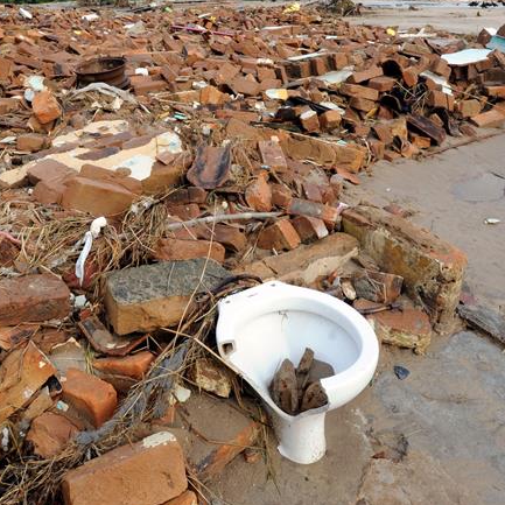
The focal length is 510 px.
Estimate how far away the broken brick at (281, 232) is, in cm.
309.2
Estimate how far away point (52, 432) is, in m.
1.870
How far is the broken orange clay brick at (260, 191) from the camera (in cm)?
333.6
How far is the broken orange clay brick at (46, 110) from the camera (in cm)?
447.9
